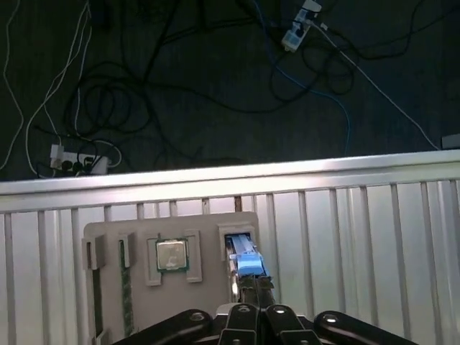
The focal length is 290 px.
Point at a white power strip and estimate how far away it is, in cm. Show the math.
Location: (58, 156)
Edge pixels: (50, 155), (107, 168)
Apparent span = sqrt((107 - 50)^2 + (168 - 155)^2) = 58 px
Real span: about 22.6 cm
Depth = focal length * real span / apparent span = 290 * 22.6 / 58 = 113.0 cm
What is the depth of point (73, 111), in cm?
117.1
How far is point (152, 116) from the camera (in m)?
1.170
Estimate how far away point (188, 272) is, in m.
0.327
